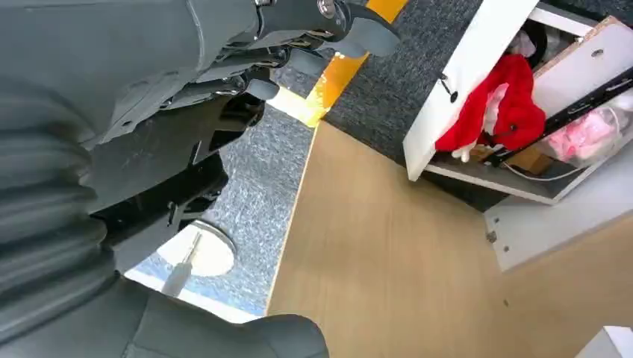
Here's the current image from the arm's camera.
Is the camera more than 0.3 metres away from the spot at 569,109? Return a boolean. True
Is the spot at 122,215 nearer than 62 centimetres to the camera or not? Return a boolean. True
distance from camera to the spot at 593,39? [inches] 20.9 inches.
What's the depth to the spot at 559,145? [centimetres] 68.1 centimetres.
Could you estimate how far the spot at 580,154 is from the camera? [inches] 26.3 inches.
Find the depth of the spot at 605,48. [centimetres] 53.9 centimetres.
